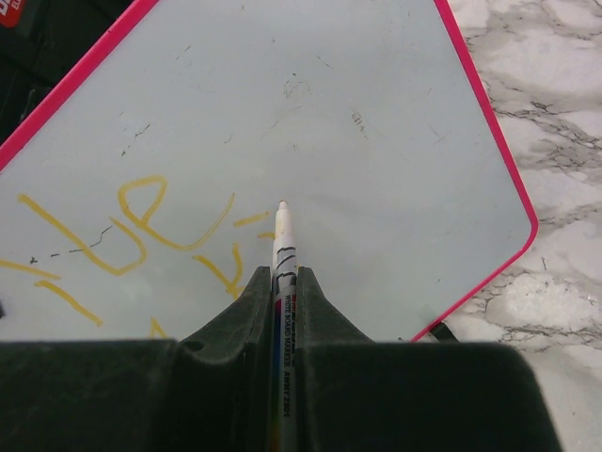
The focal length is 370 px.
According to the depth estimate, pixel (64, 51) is 40.7 centimeters from the camera.
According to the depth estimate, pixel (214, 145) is 18.2 centimeters from the camera.
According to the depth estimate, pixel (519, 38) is 34.8 centimeters from the camera.
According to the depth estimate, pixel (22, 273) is 18.2 centimeters from the camera.
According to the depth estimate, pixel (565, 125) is 32.5 centimeters from the camera.
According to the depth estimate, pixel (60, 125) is 15.7 centimeters from the camera.
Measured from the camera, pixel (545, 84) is 33.6 centimeters away.
